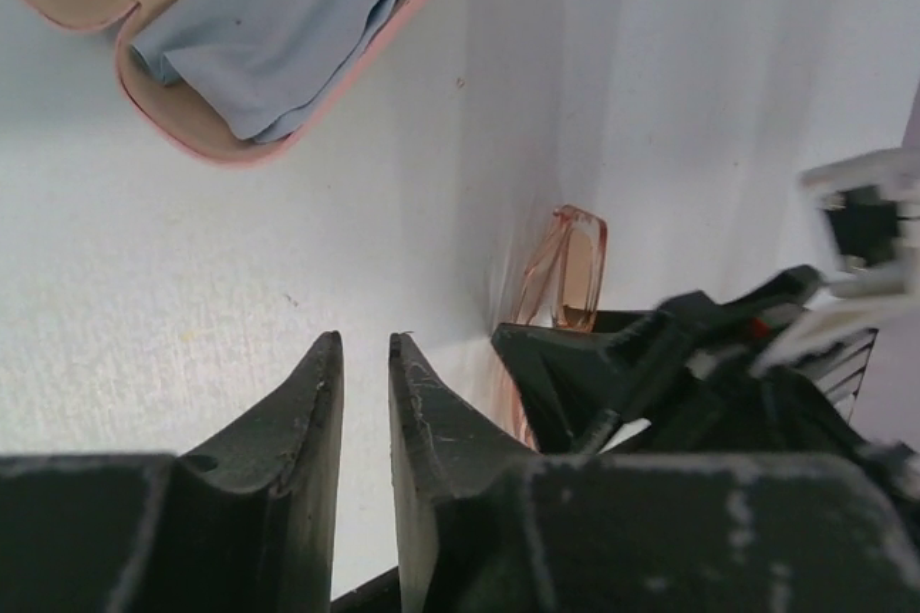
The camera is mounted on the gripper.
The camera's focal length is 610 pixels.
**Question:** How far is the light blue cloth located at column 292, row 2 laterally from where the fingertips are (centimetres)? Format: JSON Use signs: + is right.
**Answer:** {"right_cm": -2}

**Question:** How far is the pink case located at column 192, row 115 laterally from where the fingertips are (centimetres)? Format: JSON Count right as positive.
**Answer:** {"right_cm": -5}

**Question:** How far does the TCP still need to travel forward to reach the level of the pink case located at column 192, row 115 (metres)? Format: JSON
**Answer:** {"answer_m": 0.07}

